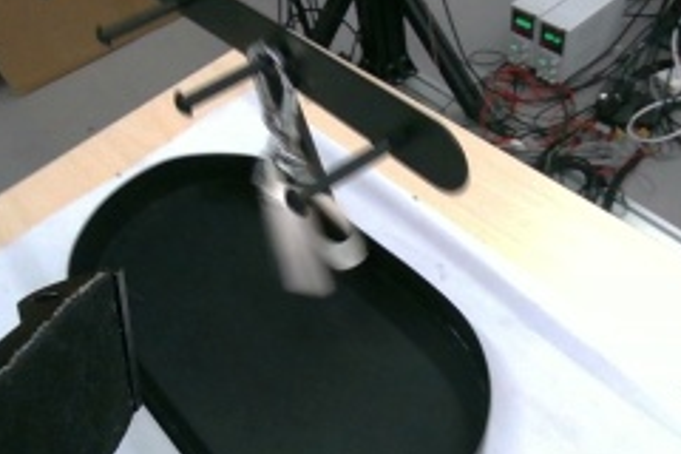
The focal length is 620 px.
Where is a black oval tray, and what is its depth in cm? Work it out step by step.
Pixel: (316, 395)
Edge pixels: (181, 450), (382, 250)
Span in pixels = sqrt((382 - 181)^2 + (450 - 250)^2) = 284 px
Physical span: about 15.7 cm
Depth = focal length * physical span / span in pixels = 620 * 15.7 / 284 = 34.3 cm
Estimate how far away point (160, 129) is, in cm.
53.0
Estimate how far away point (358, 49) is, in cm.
146.5
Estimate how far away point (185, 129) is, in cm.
52.5
